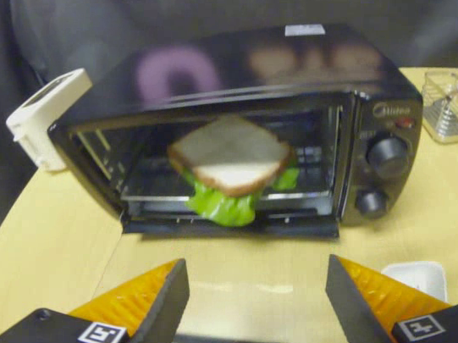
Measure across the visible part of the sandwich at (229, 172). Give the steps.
Real size: about 10.9 cm
Endpoints: (193, 190), (287, 144)
Size in pixels = sqrt((287 - 193)^2 + (190 - 144)^2) = 105 px
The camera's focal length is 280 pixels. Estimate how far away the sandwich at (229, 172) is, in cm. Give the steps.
Distance from the camera = focal length * real size / size in pixels = 280 * 10.9 / 105 = 29.1 cm
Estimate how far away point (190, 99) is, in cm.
20.6
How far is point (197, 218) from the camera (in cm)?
31.1
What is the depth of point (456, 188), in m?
0.331
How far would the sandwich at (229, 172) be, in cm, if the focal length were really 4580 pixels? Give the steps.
Distance from the camera = focal length * real size / size in pixels = 4580 * 10.9 / 105 = 475.4 cm
